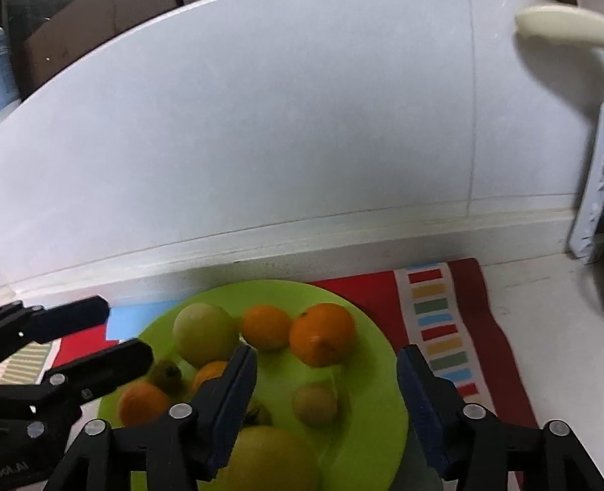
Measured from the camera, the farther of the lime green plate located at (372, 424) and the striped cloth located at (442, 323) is the striped cloth.
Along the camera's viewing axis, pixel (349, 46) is 0.171 meters out.
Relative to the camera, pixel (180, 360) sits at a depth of 0.218 meters.
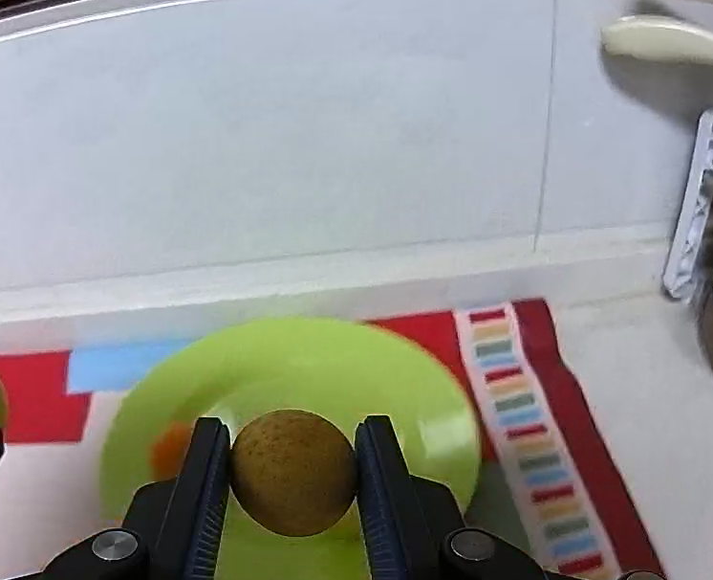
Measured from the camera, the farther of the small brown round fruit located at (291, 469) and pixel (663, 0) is pixel (663, 0).
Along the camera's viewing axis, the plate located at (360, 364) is 0.389 meters out.
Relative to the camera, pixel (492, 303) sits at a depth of 0.437 meters.
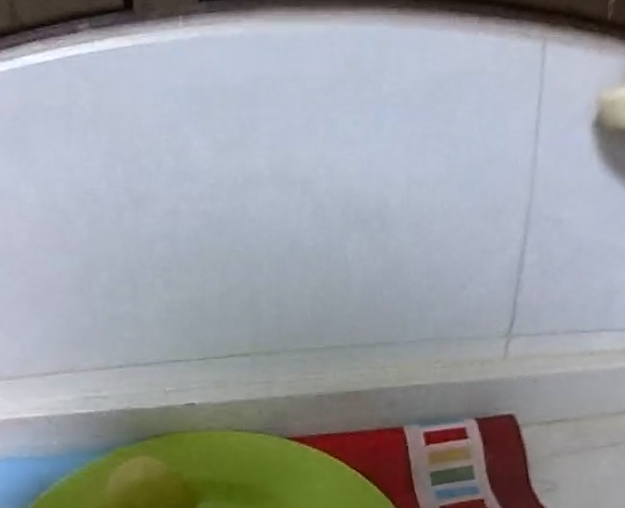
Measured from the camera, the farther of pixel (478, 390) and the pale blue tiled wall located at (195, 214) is pixel (478, 390).
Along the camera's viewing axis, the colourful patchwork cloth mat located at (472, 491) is 0.295 meters out.
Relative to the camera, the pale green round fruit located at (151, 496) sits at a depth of 0.250 meters.
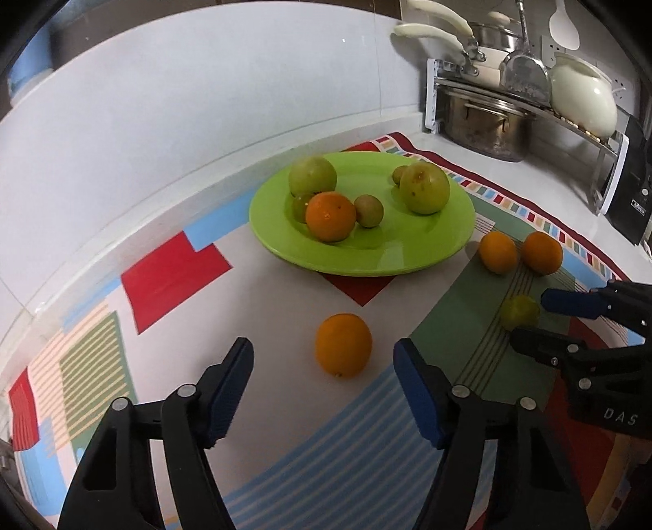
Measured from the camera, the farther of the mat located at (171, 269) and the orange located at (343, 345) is the mat.
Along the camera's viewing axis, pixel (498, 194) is 0.255 meters out.
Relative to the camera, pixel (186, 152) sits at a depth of 0.209 meters.
